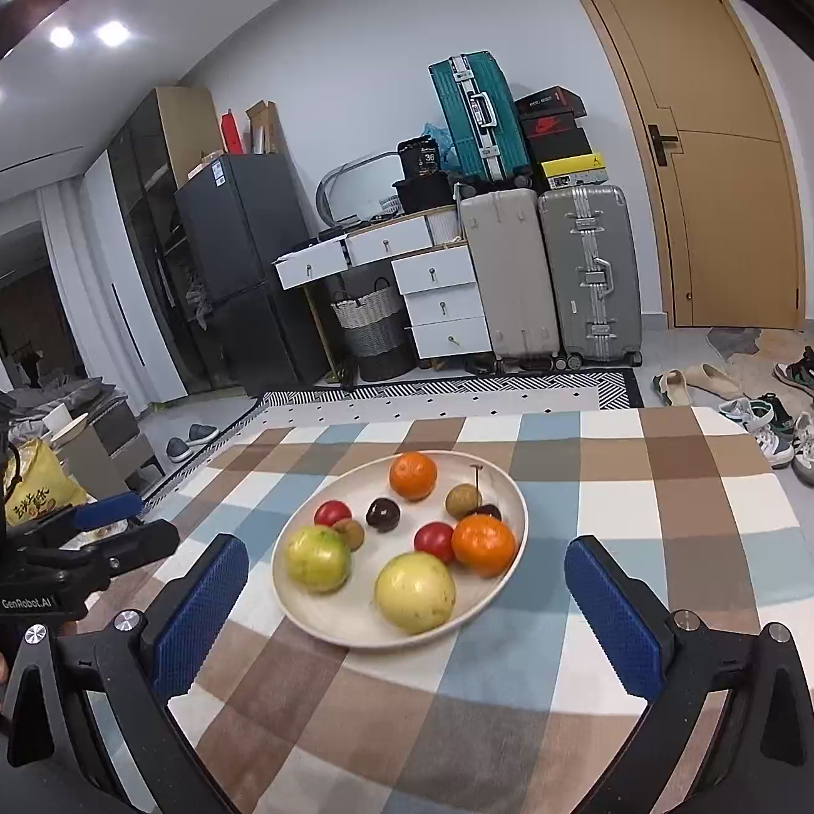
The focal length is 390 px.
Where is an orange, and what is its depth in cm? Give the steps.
Position in the image: (483, 543)
Opposite edges: (468, 566), (500, 521)
Size in pixels = √((500 - 468)² + (566 - 521)²) = 55 px
Physical size ≈ 3.5 cm
Depth = focal length × physical size / size in pixels = 390 × 3.5 / 55 = 24.8 cm
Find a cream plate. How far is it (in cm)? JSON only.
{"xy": [344, 617], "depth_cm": 24.4}
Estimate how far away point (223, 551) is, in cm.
9.5
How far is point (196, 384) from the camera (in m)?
2.664
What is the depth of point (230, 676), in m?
0.214
